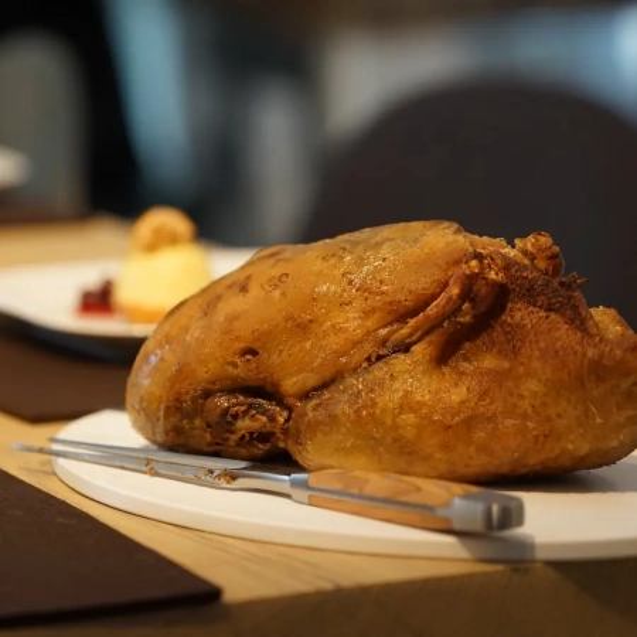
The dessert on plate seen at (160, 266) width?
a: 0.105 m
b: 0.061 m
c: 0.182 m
b
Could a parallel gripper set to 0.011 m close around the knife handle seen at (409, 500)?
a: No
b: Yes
a
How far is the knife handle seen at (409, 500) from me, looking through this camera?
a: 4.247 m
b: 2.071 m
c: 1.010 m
c
